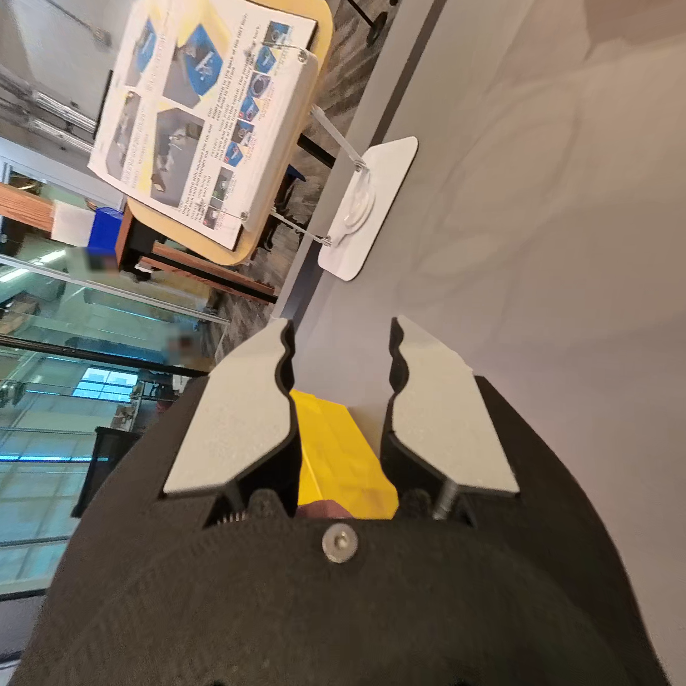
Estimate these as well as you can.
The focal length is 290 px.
Estimate how far from the lens the spot at (194, 97) is. Answer in a sentence.
Answer:
The image puts the spot at (194, 97) at a depth of 391 mm.
Say whether the spot at (651, 513) sits closer to the lens than the spot at (578, 405) does. Write 1 for yes and 0 for no.
Answer:
1
The spot at (55, 369) is how far from the camera? Answer in a sentence.
Answer:
The z-distance from the camera to the spot at (55, 369) is 4784 mm.
Distance of the spot at (294, 236) from the lens? Answer in a sentence.
Answer:
Relative to the camera, the spot at (294, 236) sits at a depth of 2875 mm.
Please compute the straight-line distance between the spot at (26, 467) and the spot at (294, 236). Answer in a sentence.
Answer:
Between the spot at (26, 467) and the spot at (294, 236), the distance is 5609 mm.
Is the spot at (26, 467) nearer to the point the photo was taken from than the spot at (607, 480)? Write 1 for yes and 0 for no.
Answer:
0
Calculate the distance from the spot at (607, 480) to the spot at (578, 405). Answer in a sentence.
Answer:
The spot at (607, 480) and the spot at (578, 405) sit about 45 mm from each other.
